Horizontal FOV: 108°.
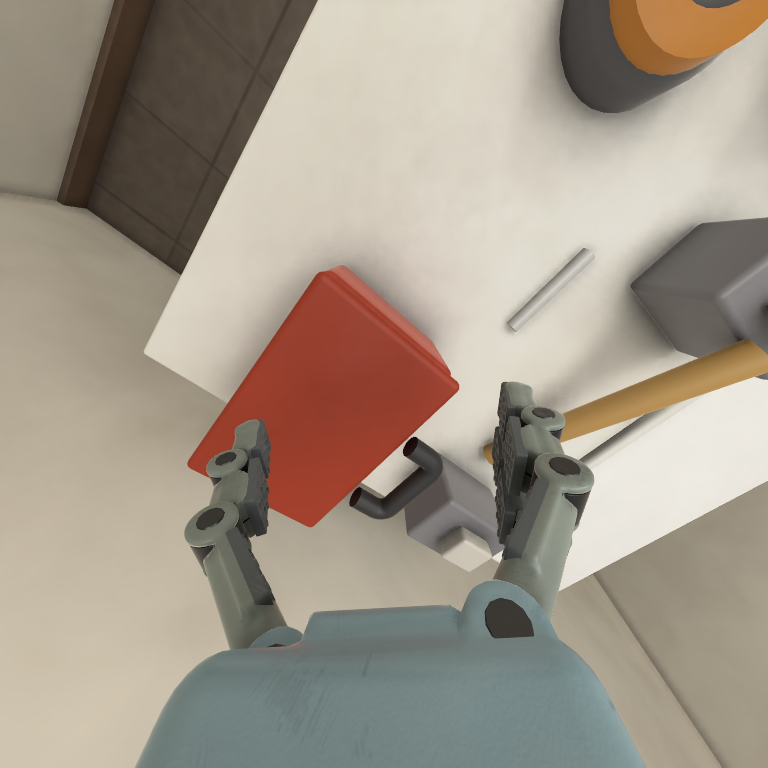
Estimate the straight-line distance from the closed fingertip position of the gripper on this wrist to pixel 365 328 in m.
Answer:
0.083

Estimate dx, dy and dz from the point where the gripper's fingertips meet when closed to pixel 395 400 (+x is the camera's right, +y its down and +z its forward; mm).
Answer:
(11, -9, 80)

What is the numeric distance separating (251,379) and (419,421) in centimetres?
13.9

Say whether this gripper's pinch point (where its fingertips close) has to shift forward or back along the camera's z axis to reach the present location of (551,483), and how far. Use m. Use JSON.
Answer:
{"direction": "back", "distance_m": 0.069}

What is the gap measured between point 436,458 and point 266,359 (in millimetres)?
164

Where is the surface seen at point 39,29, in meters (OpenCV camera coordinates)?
(-0.799, -0.822, 0.637)

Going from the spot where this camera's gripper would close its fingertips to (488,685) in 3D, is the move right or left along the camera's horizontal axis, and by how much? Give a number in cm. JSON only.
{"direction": "right", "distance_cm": 1.6}

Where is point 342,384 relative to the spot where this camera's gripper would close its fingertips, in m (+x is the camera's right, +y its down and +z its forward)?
(-0.032, -0.022, 0.073)

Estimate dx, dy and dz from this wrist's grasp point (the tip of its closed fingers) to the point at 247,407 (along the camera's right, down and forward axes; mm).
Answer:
(-110, -3, 80)

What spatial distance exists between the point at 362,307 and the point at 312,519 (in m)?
0.222

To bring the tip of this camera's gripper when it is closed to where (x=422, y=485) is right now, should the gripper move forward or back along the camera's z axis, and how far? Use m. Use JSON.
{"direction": "forward", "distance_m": 0.109}

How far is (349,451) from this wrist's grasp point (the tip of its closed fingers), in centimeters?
11.3

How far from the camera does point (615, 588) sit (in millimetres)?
1689

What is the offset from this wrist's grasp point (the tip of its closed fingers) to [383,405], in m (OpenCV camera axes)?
(0.001, -0.005, 0.082)

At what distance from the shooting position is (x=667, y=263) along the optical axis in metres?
0.273

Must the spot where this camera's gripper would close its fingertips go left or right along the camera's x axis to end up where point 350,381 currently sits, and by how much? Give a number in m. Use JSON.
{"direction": "left", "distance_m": 0.025}

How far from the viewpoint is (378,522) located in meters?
0.822

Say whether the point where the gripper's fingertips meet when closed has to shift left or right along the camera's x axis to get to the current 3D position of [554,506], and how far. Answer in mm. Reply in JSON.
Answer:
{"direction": "right", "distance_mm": 44}

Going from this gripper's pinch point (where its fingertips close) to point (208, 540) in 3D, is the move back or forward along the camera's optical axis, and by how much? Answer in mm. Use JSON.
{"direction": "back", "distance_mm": 64}

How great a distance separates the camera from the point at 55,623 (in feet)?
1.088
